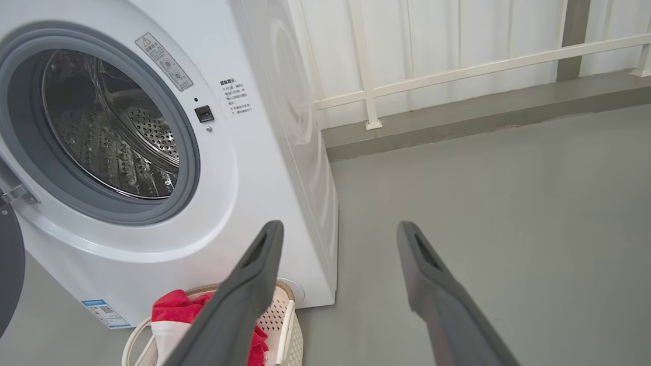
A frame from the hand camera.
How long would a straight line from the raised kerb at (x=512, y=113) to the white railing at (x=483, y=65) be?

23.9 centimetres

how far is the surface at (x=440, y=191) from the surface at (x=38, y=355) in real life

122.3 centimetres

Find the depth of the raised kerb at (x=512, y=113).

115.5 centimetres

Compared with the white railing at (x=483, y=65), is the surface at (x=497, y=287) closer to the camera? Yes or no?

Yes

Report the depth value at the surface at (x=639, y=351).

40.4 centimetres

i need the depth for the surface at (x=38, y=355)

70.4 centimetres

Which sits closer to the camera, the surface at (x=223, y=252) or the surface at (x=650, y=84), in this frame?

The surface at (x=223, y=252)

How far is the surface at (x=440, y=191) from me, looking through this camera?

91.1 centimetres

